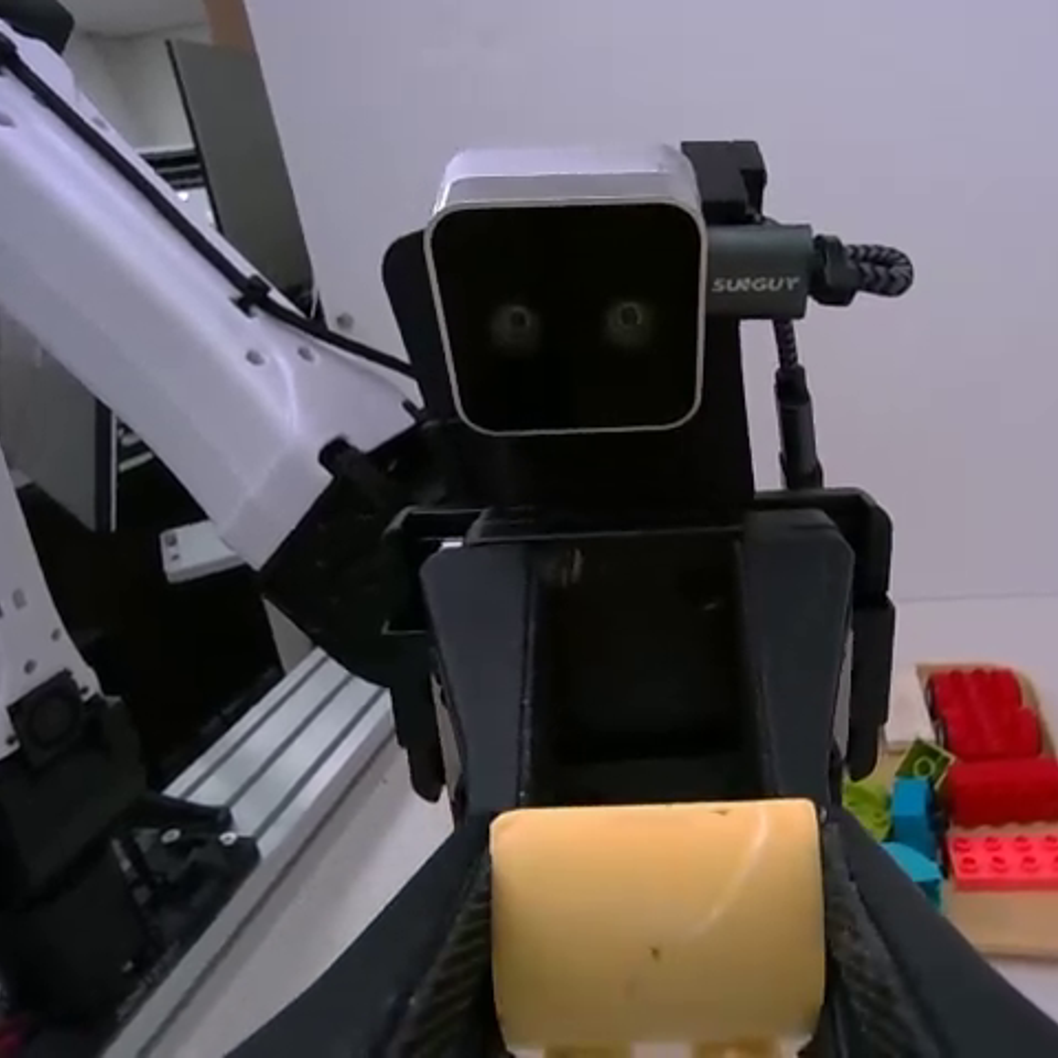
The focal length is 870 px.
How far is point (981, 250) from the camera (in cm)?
67.0
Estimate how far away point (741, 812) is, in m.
0.083
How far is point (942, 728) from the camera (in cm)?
57.9
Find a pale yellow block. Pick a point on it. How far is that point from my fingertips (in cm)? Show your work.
Where the fingertips would meet: at (656, 856), depth ≈ 9.5 cm
Pale yellow block: at (651, 924), depth ≈ 7.9 cm
Ahead = object depth - fingertip depth = 7.9 - 9.5 = -1.6 cm
Right of the fingertips ≈ -0.1 cm
Down from the fingertips ≈ 0.0 cm
Total distance = √(ahead² + right² + down²) = √((-1.6)² + (-0.1)² + 0.0²) = 1.6 cm
